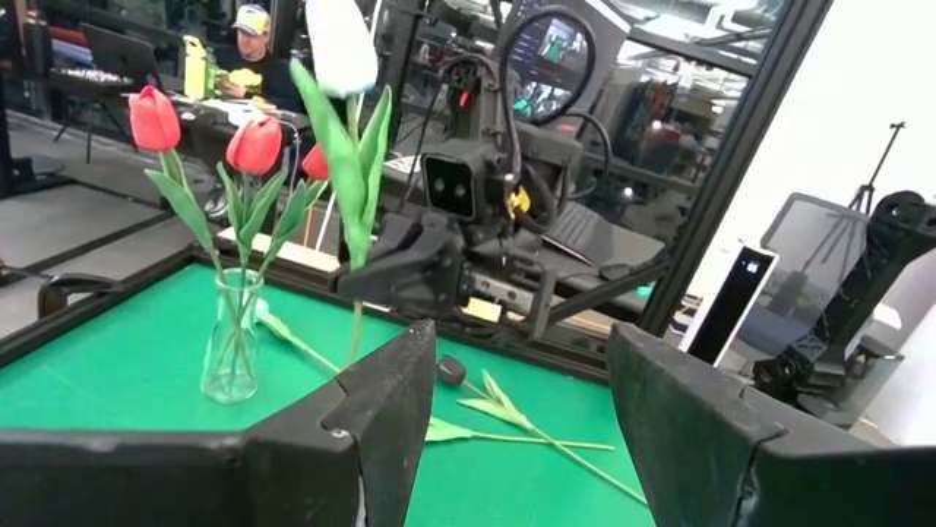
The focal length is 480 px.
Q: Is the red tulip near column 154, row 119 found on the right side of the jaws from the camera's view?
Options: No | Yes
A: No
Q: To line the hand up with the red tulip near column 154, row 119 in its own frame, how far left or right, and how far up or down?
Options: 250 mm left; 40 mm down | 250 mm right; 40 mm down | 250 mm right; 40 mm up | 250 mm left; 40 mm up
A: 250 mm left; 40 mm up
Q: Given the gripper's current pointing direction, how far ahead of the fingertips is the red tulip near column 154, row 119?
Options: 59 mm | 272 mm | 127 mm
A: 272 mm
